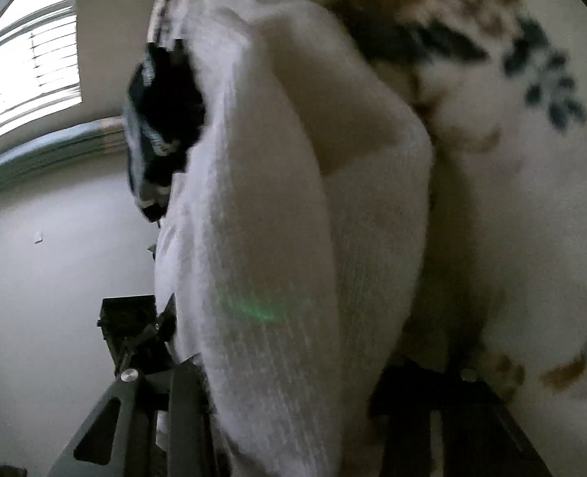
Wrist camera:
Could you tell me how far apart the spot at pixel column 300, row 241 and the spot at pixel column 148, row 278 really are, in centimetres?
209.9 centimeters
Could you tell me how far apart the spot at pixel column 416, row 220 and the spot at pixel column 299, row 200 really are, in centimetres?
4.3 centimeters
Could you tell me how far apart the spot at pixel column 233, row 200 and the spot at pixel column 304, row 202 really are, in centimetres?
2.1 centimeters
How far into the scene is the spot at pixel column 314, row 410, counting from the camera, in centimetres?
5.6 centimeters
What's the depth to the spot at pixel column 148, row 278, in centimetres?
175.7 centimeters
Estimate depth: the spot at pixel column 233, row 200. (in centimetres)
6.6 centimeters
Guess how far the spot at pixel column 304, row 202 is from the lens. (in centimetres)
7.3 centimeters
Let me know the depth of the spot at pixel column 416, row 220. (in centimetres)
8.1 centimeters
